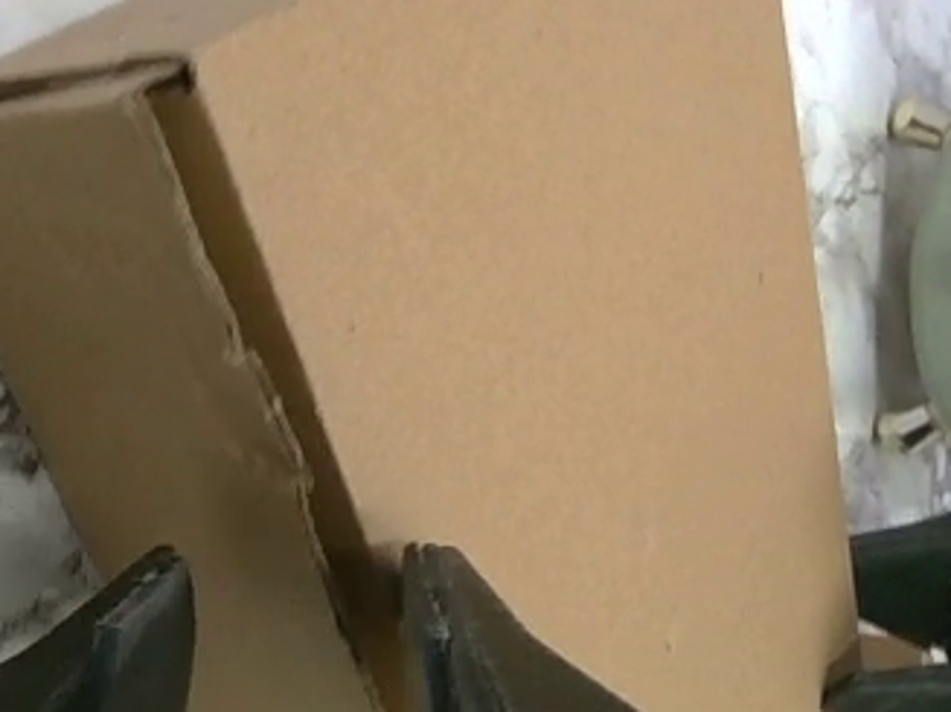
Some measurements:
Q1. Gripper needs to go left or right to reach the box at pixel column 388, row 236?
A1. Right.

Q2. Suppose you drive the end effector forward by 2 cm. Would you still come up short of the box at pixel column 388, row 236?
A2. Yes.

